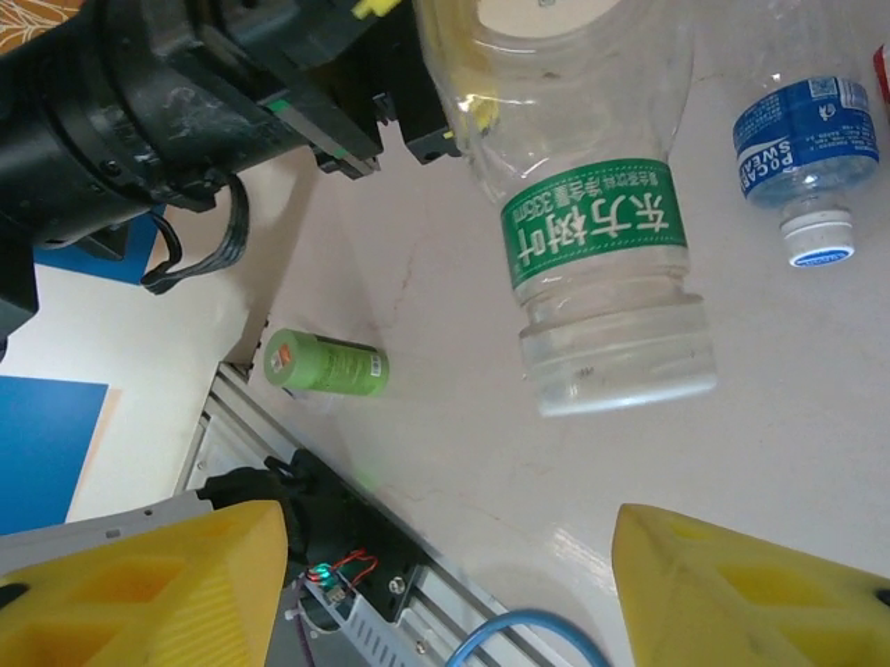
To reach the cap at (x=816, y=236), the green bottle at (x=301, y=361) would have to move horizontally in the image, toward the right.
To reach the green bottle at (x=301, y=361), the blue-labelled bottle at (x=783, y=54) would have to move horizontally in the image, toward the left.
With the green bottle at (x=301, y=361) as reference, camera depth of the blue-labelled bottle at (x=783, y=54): closer.
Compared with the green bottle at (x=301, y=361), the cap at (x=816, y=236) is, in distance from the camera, closer.
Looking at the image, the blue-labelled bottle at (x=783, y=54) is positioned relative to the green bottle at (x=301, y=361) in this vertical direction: up.
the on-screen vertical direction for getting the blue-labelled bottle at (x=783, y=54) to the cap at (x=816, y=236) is down
